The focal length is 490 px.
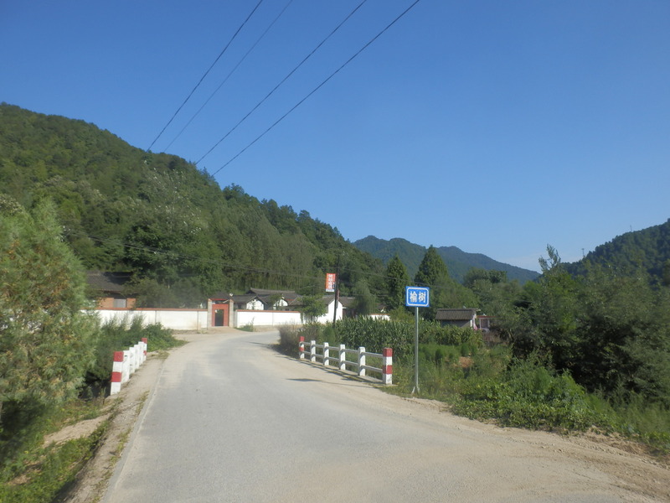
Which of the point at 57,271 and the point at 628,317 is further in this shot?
the point at 628,317

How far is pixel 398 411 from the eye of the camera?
10.3 meters

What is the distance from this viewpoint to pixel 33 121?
2795 inches

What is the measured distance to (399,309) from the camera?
56.5 m

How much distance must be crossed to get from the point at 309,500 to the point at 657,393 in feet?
41.9

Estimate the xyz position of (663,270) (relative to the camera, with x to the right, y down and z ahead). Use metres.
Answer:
(22.53, 1.29, 33.88)

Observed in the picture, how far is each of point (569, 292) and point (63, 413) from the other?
1819cm

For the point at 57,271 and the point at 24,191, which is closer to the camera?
the point at 57,271

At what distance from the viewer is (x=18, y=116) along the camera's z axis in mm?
69625

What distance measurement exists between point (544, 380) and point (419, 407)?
2.73 meters

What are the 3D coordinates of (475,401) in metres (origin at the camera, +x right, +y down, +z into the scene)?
(3.02, 3.23, 10.63)

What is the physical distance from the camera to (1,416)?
24.2ft

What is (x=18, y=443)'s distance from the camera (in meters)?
7.55

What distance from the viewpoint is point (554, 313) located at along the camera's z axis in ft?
59.4

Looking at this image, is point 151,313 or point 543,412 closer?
point 543,412

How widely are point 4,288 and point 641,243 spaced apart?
251 ft

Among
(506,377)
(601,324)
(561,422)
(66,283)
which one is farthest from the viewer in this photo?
(601,324)

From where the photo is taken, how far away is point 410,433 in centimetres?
806

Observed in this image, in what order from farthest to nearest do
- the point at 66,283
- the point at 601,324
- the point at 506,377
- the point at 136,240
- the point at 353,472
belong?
the point at 136,240, the point at 601,324, the point at 506,377, the point at 66,283, the point at 353,472

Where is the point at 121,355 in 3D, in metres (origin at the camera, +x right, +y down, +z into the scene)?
(-5.89, 2.88, 13.66)

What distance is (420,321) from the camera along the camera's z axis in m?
29.5

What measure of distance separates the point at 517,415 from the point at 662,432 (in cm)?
225

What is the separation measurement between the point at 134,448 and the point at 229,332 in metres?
43.9
